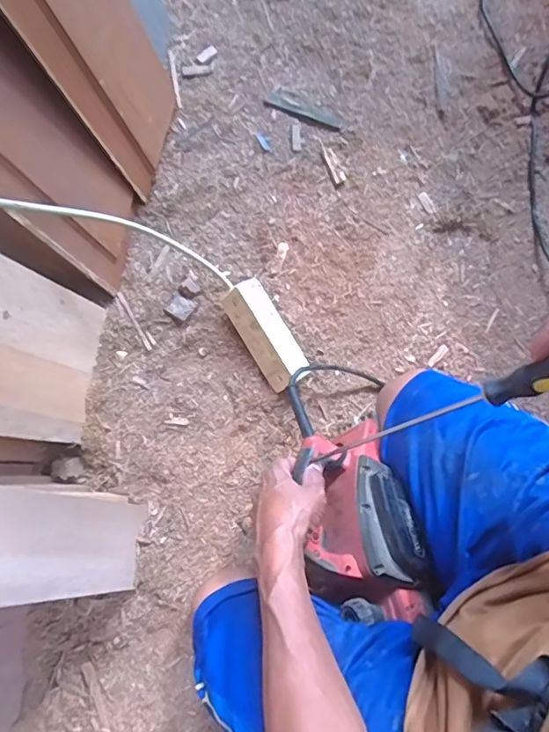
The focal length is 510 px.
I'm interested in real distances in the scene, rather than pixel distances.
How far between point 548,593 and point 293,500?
0.24m

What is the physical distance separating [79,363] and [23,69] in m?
0.35

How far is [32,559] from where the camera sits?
1.631 feet

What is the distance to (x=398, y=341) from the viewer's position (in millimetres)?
772

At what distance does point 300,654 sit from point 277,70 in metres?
0.85

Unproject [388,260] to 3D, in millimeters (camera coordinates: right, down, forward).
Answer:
(180, -166, 808)

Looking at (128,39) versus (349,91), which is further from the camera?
(349,91)

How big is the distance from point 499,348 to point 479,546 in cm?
36.6

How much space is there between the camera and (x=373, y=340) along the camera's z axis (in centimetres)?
76.9

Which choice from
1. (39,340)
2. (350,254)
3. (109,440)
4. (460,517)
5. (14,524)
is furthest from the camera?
(350,254)

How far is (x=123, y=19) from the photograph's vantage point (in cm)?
63.5

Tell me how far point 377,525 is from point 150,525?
298 mm

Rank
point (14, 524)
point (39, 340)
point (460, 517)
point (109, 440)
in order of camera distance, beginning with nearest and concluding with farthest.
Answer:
point (14, 524), point (460, 517), point (39, 340), point (109, 440)

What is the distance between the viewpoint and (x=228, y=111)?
32.77 inches

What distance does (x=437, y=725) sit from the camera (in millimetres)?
417

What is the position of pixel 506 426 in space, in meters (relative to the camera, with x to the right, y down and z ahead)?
(0.256, 0.066, 0.563)

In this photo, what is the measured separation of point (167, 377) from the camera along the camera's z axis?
73.9 cm

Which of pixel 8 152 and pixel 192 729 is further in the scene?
pixel 192 729

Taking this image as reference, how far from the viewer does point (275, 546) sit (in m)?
0.48

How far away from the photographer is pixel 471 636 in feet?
1.40

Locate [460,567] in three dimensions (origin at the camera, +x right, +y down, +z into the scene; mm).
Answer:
(191, 207, 524)

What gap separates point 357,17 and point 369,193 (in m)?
0.33

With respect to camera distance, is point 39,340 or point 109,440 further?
point 109,440
